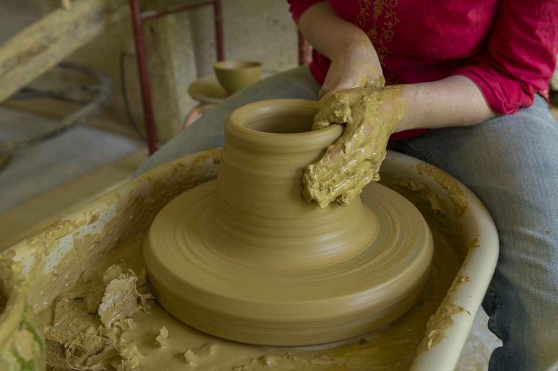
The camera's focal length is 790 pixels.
Which has the larger distance to the camera, the clay pot base or the point at [394, 23]? Reply in plain English. Answer: the point at [394, 23]
If you measured straight from the lump of clay near [122, 297] to the clay pot base near [287, 287] with a ruler, what would you get? Answer in millimetres. Reply in plain English. Answer: Somewhere around 186 millimetres.
Can you tell me whether the lump of clay near [122, 297] or the small ceramic bowl near [237, 74] is closer to the camera? Reply in plain English. Answer: The lump of clay, it seems.
From the camera, how far is the point at [232, 148]? Answer in millimetres. Reply in plain English. Answer: Its depth is about 907 millimetres.
Find the depth of the point at [255, 109]. Answer in millimetres. Reply in plain English. Answer: Close to 965 millimetres.
